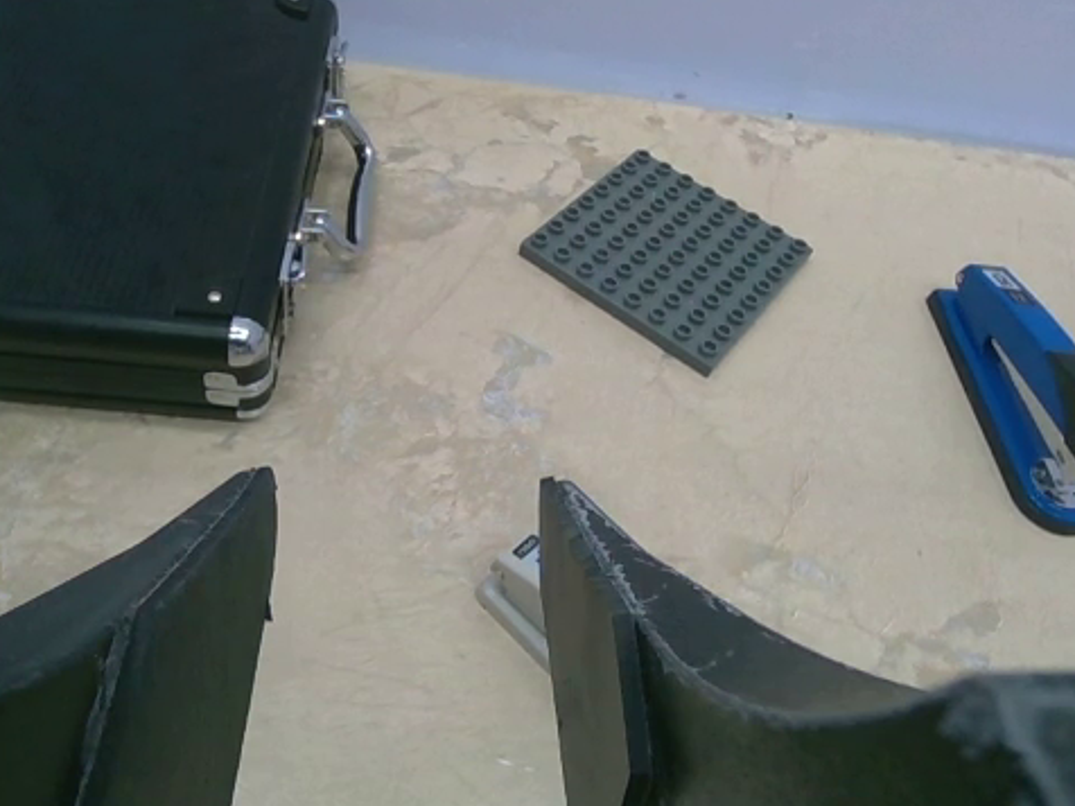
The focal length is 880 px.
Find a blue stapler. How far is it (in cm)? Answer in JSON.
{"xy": [1060, 423], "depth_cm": 41.6}
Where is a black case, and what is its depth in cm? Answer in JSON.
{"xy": [82, 222], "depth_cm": 40.1}
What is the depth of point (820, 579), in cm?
39.5
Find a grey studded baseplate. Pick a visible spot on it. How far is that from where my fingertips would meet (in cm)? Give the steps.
Where the fingertips would meet: pixel (406, 498), depth ≈ 14.8 cm
Grey studded baseplate: pixel (662, 253), depth ≈ 50.9 cm
Ahead = object depth - fingertip depth = 50.9 - 14.8 = 36.1 cm
Right of the fingertips ≈ 12.8 cm
Down from the fingertips ≈ -8.2 cm
Straight-line distance = √(ahead² + right² + down²) = √(36.1² + 12.8² + (-8.2)²) = 39.2 cm
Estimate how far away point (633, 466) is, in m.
0.42
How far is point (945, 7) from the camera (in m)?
0.58
